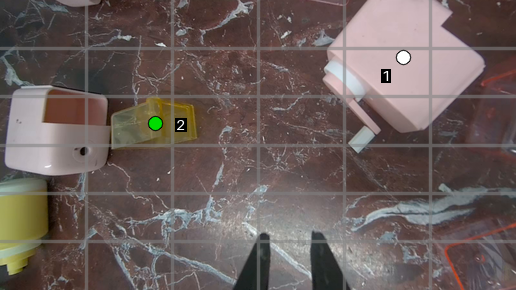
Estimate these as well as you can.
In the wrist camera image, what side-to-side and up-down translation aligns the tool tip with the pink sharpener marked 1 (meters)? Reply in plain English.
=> The horizontal and vertical correction to target the pink sharpener marked 1 is 0.068 meters to the right and 0.061 meters up.
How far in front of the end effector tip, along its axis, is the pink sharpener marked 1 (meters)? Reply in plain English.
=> The axial distance from the jaws to the pink sharpener marked 1 is 0.071 meters.
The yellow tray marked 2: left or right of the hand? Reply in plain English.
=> To reach the yellow tray marked 2, the hand has to go left.
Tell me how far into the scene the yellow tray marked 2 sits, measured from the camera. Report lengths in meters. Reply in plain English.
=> Along the camera's viewing axis, the yellow tray marked 2 is 0.179 meters out.
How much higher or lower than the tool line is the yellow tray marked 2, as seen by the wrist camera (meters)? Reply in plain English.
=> On the wrist cam picture, the yellow tray marked 2 is away from where the fingers aim, vertically, by 0.006 meters up.
